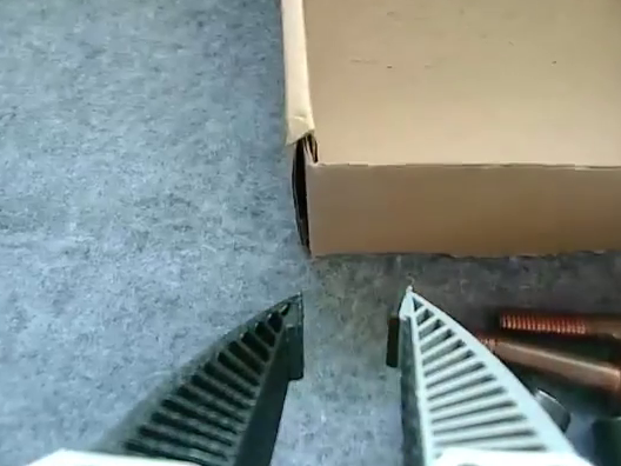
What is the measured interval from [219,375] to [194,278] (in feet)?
0.264

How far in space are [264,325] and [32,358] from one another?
0.092 m

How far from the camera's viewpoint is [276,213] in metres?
0.188

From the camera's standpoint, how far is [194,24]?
0.228 m

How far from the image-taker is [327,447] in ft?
0.506

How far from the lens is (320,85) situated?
8.23 inches

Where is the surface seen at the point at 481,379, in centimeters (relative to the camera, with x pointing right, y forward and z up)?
(3.1, 9.6, -2.7)

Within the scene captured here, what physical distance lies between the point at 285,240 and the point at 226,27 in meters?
0.104

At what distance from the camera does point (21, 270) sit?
18.2 cm

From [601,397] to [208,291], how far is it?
0.410 ft

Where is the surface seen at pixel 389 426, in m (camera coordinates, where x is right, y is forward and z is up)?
(0.023, 0.156, -0.057)

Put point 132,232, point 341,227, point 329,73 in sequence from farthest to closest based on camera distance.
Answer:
point 329,73 → point 132,232 → point 341,227

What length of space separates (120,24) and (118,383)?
0.151 m

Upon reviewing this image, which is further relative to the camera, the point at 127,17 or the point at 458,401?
the point at 127,17

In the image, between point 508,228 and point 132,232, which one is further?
point 132,232

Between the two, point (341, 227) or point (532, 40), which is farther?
point (532, 40)

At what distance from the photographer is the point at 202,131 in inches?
8.03

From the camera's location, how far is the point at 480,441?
0.082 meters

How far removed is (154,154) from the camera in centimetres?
20.0

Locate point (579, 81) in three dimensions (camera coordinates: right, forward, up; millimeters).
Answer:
(106, 205, 59)

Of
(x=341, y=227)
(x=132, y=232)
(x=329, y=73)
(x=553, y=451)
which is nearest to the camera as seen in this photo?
(x=553, y=451)

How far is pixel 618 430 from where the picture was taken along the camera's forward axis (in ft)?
0.466

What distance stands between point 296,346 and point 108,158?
0.120 m
